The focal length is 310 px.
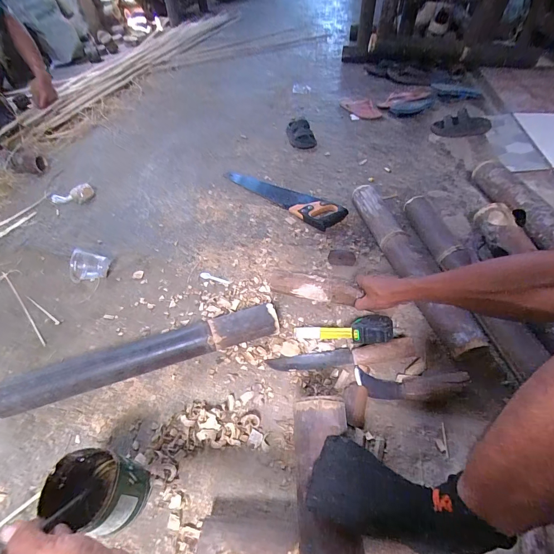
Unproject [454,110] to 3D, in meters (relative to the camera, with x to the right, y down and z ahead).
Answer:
(0.633, -0.594, 1.112)

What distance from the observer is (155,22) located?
6.137 feet

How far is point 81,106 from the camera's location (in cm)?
133.1

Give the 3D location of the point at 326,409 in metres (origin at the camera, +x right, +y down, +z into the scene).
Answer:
(0.073, 0.194, 0.455)

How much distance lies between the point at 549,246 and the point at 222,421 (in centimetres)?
81.1

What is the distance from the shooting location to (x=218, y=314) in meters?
0.72

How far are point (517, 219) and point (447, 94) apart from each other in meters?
0.61

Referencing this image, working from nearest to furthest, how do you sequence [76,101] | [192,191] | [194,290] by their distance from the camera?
1. [194,290]
2. [192,191]
3. [76,101]

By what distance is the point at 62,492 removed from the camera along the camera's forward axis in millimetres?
425

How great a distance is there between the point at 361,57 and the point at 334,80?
0.20 m

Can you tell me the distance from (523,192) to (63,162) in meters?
1.49

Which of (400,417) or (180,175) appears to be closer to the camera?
(400,417)

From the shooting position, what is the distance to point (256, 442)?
546mm

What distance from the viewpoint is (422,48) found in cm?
132.6

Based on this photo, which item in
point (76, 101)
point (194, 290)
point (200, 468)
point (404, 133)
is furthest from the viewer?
point (76, 101)

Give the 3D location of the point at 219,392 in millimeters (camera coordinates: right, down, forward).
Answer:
(-113, 225, 608)

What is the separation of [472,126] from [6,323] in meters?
1.51

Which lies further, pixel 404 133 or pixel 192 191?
pixel 404 133

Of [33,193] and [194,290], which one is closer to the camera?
[194,290]

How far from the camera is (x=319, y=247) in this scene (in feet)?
2.79

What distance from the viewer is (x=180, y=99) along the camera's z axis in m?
1.45

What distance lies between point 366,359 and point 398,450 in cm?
16.1

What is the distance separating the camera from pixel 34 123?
3.995 feet
